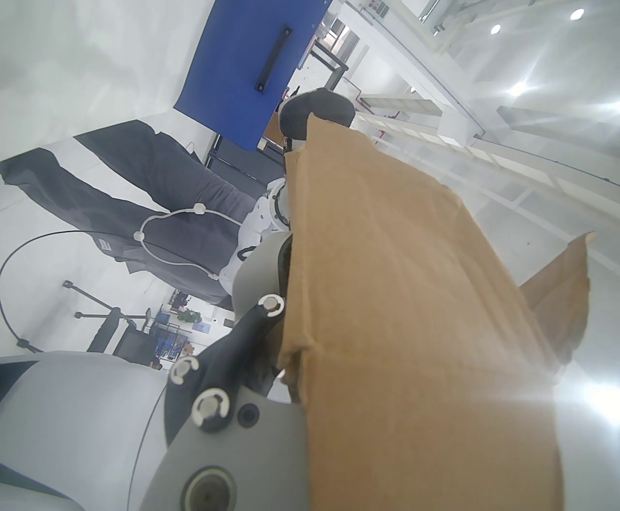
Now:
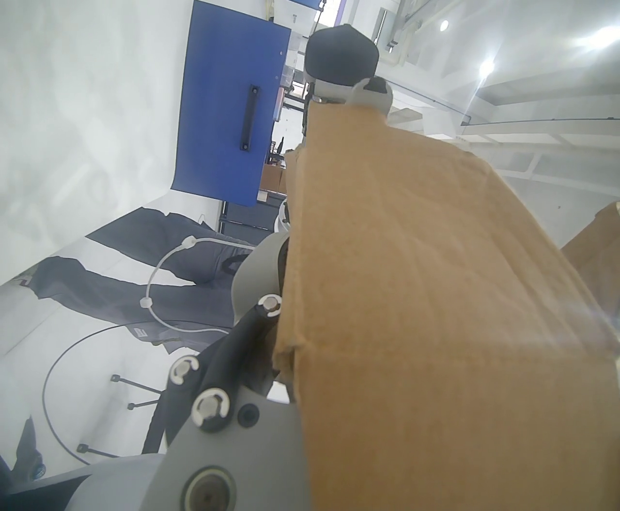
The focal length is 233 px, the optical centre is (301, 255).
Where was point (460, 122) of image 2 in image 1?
[474, 133]
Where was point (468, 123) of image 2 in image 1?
[480, 136]
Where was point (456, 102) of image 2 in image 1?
[478, 112]
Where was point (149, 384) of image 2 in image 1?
[101, 298]
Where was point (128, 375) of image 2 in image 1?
[81, 285]
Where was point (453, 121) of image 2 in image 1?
[467, 130]
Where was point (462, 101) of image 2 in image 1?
[484, 113]
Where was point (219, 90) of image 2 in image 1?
[250, 20]
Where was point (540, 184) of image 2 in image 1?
[520, 218]
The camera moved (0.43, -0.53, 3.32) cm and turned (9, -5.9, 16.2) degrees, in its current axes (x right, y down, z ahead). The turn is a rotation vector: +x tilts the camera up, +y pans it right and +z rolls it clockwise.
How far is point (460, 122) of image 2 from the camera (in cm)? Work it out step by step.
Match in image 1: (474, 133)
Lens distortion: too large to triangulate
Estimated depth ≈ 565.7 cm
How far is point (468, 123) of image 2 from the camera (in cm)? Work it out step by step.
Match in image 1: (480, 136)
Lens distortion: too large to triangulate
Estimated depth ≈ 565.0 cm
